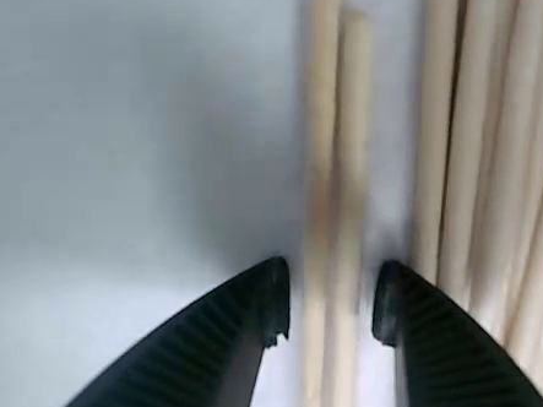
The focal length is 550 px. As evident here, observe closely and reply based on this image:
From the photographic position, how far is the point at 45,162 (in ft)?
0.417

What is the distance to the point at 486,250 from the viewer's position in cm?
13.2

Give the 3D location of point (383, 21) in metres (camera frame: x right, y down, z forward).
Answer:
(0.024, -0.040, 0.118)

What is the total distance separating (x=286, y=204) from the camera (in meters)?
0.132

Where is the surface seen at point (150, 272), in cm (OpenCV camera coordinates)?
(-2.9, 1.7, 13.7)

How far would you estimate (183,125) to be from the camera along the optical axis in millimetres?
125

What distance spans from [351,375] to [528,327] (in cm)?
4.7

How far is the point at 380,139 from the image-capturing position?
127mm

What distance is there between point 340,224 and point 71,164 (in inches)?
2.46

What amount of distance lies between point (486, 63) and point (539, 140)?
0.023 m

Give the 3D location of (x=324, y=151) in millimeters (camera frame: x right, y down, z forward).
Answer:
(12, -12, 125)

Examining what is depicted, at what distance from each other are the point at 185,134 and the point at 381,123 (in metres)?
0.045

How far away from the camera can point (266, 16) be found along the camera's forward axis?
4.60 inches

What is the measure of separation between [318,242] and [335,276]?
1.0 centimetres

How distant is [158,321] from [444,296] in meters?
0.071

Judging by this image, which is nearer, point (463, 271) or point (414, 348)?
point (414, 348)

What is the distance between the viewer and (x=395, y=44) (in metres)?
0.119

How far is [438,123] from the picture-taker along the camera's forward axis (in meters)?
0.123

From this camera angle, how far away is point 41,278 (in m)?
0.137

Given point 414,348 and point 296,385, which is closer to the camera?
point 414,348
